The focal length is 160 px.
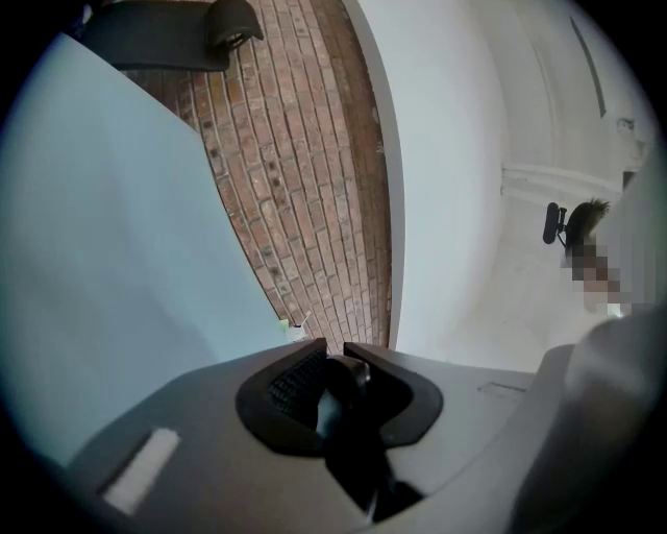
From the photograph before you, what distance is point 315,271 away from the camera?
740 mm

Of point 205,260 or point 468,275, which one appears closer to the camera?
point 205,260

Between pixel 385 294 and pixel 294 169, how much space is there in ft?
2.93

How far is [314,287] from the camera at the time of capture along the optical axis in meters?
0.78

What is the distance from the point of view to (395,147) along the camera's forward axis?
518 mm

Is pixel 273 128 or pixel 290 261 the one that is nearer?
pixel 273 128

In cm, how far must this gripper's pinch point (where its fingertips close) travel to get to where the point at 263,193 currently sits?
57.7

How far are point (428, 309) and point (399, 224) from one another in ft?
2.54

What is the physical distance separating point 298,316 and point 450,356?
2.09 m

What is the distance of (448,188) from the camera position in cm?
66.3

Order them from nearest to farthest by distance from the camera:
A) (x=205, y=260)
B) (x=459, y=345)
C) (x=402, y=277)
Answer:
(x=205, y=260) → (x=402, y=277) → (x=459, y=345)

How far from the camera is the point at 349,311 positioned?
3.129 ft

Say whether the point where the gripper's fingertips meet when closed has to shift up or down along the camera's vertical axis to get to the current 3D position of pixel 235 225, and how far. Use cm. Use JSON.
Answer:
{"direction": "up", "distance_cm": 19.8}

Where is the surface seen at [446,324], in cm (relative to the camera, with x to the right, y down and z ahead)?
(121.4, 64.9, 142.0)

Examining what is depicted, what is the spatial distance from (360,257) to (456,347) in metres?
2.02

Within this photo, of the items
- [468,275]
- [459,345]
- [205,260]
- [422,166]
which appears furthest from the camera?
[459,345]

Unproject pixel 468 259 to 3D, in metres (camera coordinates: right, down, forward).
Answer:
(1.099, -0.044, 1.054)

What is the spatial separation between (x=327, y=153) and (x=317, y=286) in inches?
23.42

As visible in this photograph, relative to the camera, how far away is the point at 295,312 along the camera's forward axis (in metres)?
0.79

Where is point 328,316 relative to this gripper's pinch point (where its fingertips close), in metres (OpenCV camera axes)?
(-0.036, 0.254, 0.793)

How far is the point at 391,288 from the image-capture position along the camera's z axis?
1.00 meters

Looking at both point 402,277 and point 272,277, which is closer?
point 272,277

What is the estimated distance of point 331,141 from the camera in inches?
20.65

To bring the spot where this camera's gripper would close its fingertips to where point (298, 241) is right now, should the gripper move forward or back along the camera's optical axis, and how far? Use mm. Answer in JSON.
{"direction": "forward", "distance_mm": 537}

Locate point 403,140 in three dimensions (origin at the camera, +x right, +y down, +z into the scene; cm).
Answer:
(27.1, -48.0, 48.4)

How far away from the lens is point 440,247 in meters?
0.82

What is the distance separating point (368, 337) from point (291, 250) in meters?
0.95
